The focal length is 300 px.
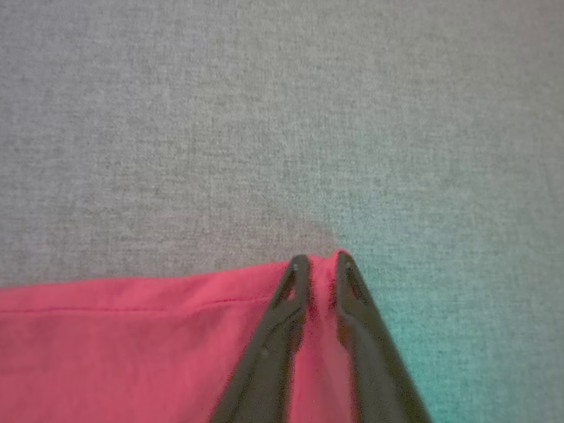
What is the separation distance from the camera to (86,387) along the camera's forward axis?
9.6cm

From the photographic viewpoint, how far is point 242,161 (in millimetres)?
122

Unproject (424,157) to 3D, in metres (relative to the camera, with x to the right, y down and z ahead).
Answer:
(0.062, -0.023, 0.125)

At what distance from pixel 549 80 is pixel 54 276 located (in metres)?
0.238

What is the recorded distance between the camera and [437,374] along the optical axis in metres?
0.108

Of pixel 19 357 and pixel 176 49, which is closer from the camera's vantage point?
pixel 19 357

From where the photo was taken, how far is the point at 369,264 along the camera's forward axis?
0.376ft

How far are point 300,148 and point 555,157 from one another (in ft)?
0.402

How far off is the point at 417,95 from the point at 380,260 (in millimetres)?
78

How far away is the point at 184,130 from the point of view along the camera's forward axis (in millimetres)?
124

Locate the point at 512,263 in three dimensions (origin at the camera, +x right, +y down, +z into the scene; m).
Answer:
(0.098, 0.022, 0.117)

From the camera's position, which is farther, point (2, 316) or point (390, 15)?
point (390, 15)

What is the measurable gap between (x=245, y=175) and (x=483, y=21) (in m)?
0.151

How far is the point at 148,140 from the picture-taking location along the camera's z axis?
12.3cm

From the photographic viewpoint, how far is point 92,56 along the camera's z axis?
13.1 centimetres

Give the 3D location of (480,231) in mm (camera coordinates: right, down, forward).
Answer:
(84, 9, 119)

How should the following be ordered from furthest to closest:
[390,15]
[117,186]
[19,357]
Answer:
[390,15] → [117,186] → [19,357]

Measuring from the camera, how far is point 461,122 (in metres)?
0.129

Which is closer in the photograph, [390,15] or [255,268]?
[255,268]

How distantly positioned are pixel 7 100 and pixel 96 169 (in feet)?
0.160

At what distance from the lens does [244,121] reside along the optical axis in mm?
126

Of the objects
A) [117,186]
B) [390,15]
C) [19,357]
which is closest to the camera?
[19,357]
